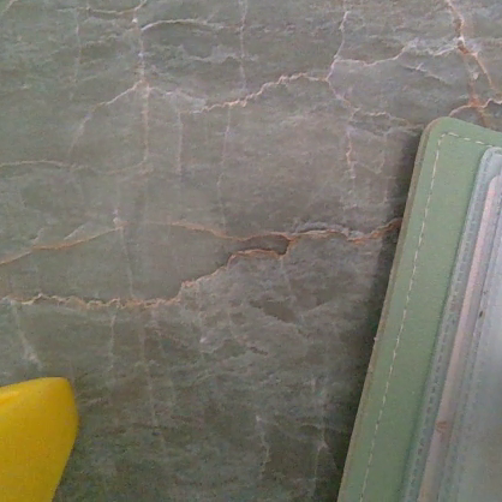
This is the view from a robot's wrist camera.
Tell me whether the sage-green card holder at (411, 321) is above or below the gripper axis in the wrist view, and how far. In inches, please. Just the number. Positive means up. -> 0.3
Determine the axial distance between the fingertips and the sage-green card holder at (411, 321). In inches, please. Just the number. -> 0.5
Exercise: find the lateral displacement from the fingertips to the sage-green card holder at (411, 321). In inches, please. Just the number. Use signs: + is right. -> 0.9
